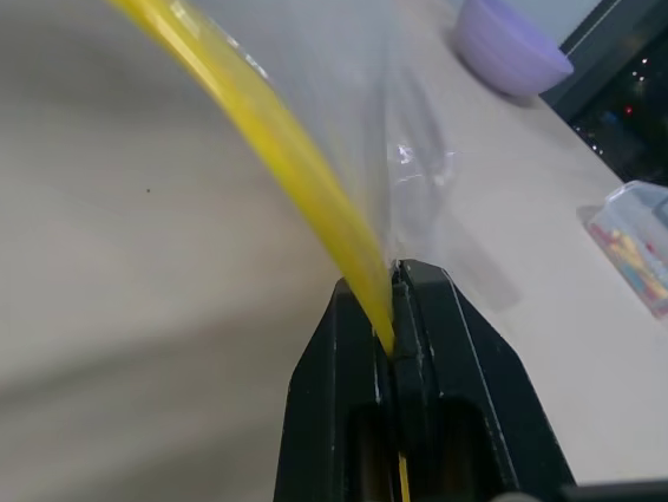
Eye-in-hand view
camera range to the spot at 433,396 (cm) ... 6.1
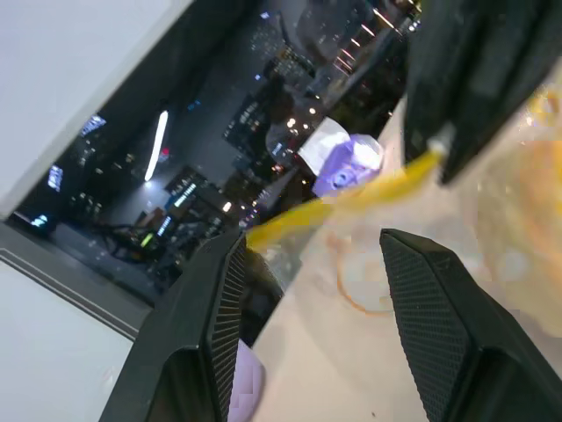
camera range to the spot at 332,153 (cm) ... 51.4
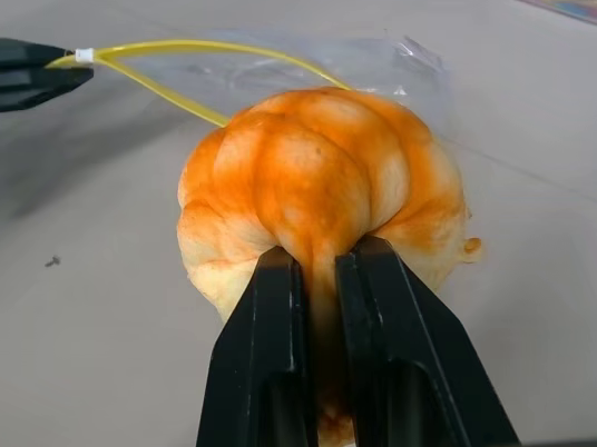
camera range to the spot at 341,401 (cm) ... 7.4
